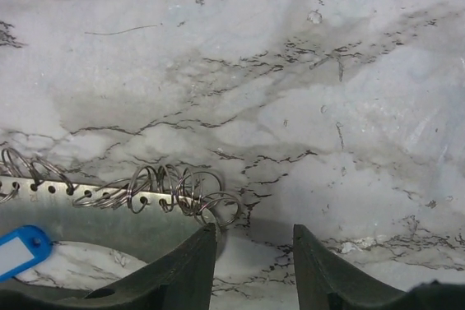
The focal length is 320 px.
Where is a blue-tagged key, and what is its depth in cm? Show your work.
Location: (25, 247)
Edge pixels: (10, 233), (28, 268)
Size in the image = √((28 − 10)² + (268 − 233)²) = 39 px
Actual size ≈ 2.2 cm
Distance from the camera = focal length × actual size / size in the image = 320 × 2.2 / 39 = 18.1 cm
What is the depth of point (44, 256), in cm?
17.7
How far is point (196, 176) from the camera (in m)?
0.162
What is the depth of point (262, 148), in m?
0.156
